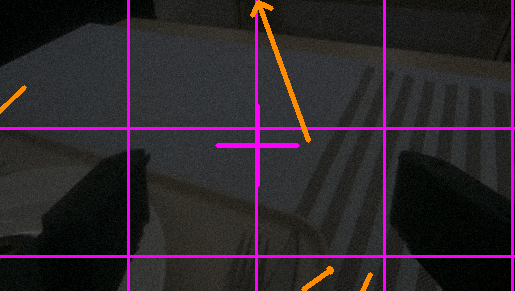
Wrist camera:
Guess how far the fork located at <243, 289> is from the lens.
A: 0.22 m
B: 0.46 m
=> A: 0.22 m
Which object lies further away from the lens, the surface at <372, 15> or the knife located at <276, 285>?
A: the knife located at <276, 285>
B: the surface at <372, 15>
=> B: the surface at <372, 15>
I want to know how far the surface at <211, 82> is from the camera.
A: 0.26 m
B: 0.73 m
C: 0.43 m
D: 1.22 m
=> C: 0.43 m
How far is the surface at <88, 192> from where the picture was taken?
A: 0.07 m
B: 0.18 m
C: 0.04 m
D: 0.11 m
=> A: 0.07 m
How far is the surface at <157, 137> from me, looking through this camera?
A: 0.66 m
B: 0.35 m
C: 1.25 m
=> B: 0.35 m
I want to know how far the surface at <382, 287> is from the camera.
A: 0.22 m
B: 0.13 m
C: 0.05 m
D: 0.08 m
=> A: 0.22 m
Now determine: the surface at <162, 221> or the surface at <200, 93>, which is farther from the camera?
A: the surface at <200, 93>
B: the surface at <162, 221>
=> A: the surface at <200, 93>
